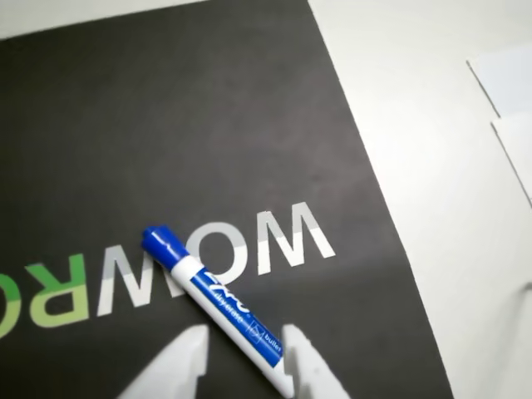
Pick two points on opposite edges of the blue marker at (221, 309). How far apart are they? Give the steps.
Physical span ≈ 1.6 cm
Opposite edges: (213, 318), (235, 297)
Span in pixels = √((235 - 213)² + (318 - 297)²) = 30 px
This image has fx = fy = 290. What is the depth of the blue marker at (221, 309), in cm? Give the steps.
Depth = focal length × physical span / span in pixels = 290 × 1.6 / 30 = 15.5 cm
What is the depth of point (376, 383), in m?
0.167
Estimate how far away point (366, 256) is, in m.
0.182
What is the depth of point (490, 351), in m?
0.175
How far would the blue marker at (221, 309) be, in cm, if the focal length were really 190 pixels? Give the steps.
Depth = focal length × physical span / span in pixels = 190 × 1.6 / 30 = 10.1 cm
